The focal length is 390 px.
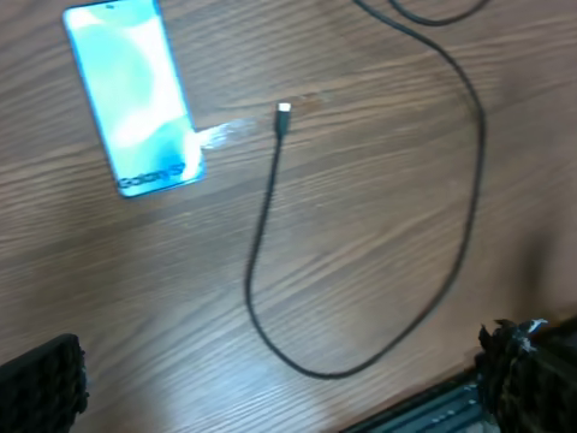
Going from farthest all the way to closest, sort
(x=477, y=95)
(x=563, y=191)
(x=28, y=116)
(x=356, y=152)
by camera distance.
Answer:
(x=563, y=191), (x=477, y=95), (x=356, y=152), (x=28, y=116)

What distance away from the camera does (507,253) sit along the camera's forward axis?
0.473 meters

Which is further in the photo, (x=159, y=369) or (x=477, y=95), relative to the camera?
(x=477, y=95)

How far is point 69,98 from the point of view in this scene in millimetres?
314

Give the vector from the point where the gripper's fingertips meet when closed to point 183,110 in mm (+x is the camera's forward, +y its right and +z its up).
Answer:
(239, -86, 126)

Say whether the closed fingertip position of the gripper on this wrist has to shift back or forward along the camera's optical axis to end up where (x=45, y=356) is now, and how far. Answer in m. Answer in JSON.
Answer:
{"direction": "back", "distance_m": 0.020}

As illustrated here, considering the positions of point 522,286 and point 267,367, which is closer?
point 267,367

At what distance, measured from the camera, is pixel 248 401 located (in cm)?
39.9

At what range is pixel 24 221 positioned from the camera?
31.6cm

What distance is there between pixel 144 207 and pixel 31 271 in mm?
108

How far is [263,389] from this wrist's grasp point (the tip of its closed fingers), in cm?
34.0

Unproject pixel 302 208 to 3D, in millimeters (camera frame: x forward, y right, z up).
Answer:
(388, 13, 8)

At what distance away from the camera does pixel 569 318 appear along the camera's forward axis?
1.691 ft

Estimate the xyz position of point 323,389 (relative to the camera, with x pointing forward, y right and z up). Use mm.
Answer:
(423, 38, -187)

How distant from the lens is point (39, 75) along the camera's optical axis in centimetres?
30.5

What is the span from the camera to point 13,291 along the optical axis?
320mm

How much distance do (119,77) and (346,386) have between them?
382 mm

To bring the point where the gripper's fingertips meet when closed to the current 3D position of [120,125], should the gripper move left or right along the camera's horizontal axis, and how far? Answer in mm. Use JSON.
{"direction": "left", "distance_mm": 136}

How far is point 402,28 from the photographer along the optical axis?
0.356m

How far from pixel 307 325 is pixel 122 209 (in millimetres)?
215

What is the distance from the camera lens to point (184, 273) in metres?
0.362

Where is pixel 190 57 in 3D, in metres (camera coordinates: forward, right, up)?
(0.338, -0.086, 0.139)

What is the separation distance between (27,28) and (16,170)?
4.44 inches

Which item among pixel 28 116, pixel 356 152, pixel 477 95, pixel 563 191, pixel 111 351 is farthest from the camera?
pixel 563 191

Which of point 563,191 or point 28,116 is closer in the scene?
point 28,116

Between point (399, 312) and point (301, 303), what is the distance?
11.8 cm

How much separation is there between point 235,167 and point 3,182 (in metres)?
0.192
